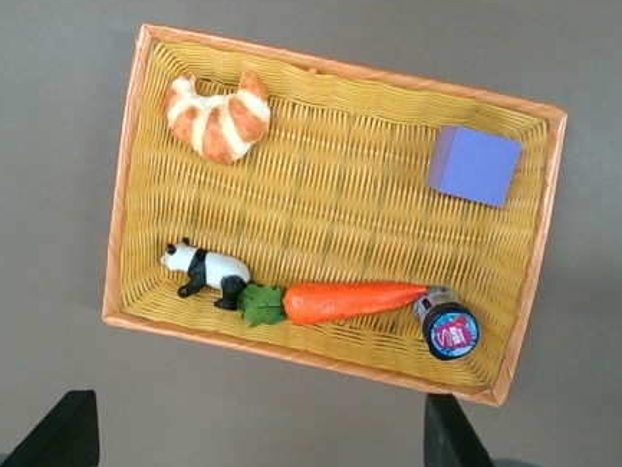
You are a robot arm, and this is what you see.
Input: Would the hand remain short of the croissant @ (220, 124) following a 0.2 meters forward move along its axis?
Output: yes
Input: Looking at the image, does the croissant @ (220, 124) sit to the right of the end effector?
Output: no
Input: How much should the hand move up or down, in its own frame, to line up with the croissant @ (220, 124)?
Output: 0.116 meters up
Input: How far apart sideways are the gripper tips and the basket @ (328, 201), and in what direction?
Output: 0.042 meters to the right
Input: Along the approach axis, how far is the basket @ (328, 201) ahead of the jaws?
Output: 0.412 meters
